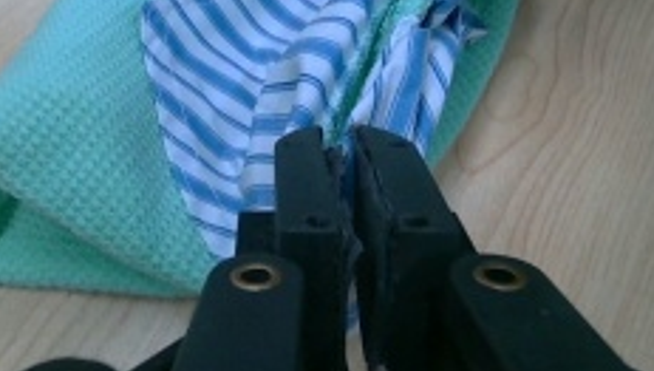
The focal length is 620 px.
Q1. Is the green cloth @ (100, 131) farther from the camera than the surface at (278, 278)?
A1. yes

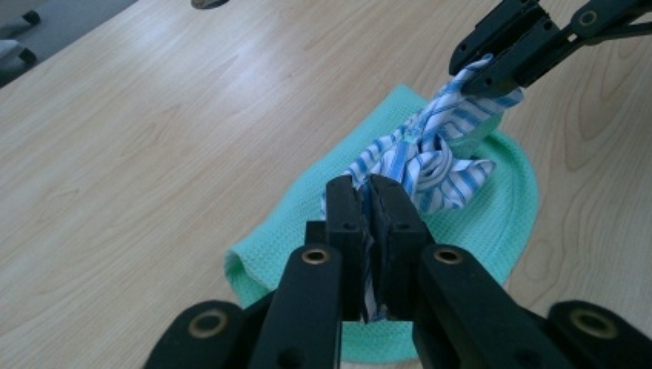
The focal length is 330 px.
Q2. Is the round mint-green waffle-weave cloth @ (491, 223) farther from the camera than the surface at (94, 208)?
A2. no

